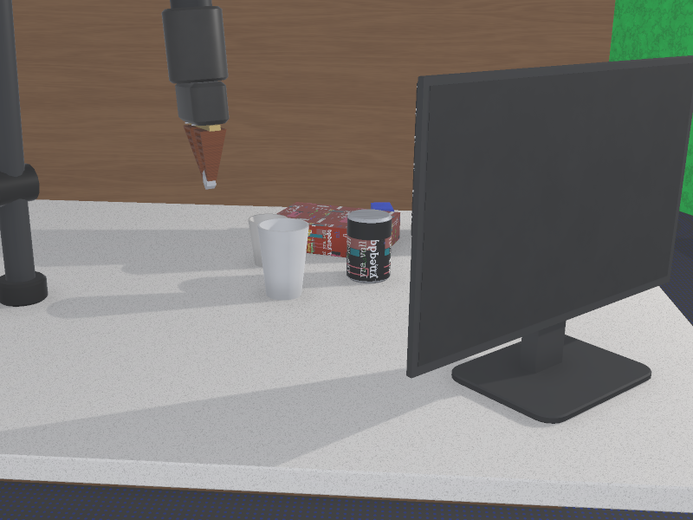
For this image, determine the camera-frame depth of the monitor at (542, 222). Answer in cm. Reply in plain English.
Around 98.8 centimetres.
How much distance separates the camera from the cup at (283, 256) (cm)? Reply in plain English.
130.7 centimetres or so.
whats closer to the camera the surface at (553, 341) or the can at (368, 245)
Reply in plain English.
Looks like the surface at (553, 341).
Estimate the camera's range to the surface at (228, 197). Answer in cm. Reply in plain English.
About 202.3 centimetres.
